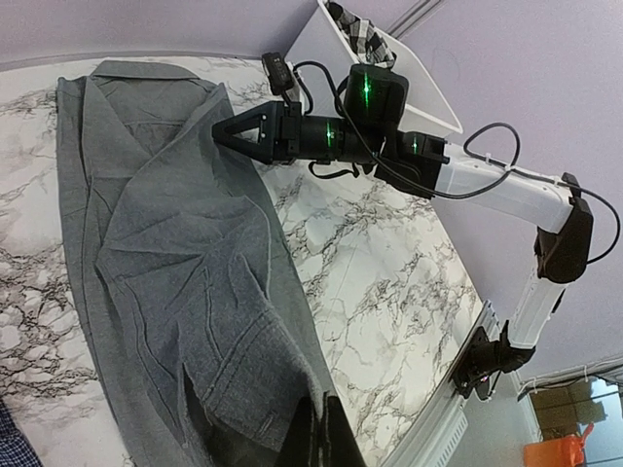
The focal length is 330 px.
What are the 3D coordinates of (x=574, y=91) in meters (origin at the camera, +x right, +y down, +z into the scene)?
(0.549, -0.316, 0.503)

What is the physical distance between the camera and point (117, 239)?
29.3 centimetres

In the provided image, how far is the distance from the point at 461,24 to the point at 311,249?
0.656 meters

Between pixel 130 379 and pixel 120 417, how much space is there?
0.039m

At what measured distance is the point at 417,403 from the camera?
0.470 meters

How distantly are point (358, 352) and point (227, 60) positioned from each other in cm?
53.9

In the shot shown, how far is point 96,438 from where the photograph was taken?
212 mm

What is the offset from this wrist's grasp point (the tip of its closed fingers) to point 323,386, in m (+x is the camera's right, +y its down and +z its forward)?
(0.007, 0.128, 0.286)

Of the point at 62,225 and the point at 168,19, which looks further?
the point at 168,19

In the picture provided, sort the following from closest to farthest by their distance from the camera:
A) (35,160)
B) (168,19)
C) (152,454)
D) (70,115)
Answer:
(152,454) → (35,160) → (70,115) → (168,19)

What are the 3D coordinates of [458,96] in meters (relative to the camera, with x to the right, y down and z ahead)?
(0.338, -0.345, 0.692)

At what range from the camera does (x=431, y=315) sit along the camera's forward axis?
0.584 meters

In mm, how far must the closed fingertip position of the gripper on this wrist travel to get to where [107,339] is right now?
254

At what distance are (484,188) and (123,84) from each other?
1.567 feet

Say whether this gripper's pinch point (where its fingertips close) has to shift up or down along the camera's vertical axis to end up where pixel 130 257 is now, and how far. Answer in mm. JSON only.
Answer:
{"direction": "up", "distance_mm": 36}

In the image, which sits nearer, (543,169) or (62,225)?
(62,225)

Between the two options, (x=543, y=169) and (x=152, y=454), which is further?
(x=543, y=169)

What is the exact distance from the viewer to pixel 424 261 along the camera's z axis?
0.642 meters

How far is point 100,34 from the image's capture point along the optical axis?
34.4cm

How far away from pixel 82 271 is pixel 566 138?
856mm

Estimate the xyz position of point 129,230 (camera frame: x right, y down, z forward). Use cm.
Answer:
(-19.4, -1.0, 30.3)

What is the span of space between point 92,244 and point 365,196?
0.459m

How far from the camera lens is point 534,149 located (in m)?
0.604

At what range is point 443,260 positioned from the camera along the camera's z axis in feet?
2.273

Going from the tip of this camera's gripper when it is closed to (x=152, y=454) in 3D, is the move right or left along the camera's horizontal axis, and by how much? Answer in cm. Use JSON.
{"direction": "left", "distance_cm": 15.6}

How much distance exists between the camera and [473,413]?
0.557m

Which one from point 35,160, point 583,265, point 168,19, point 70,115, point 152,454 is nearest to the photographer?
point 152,454
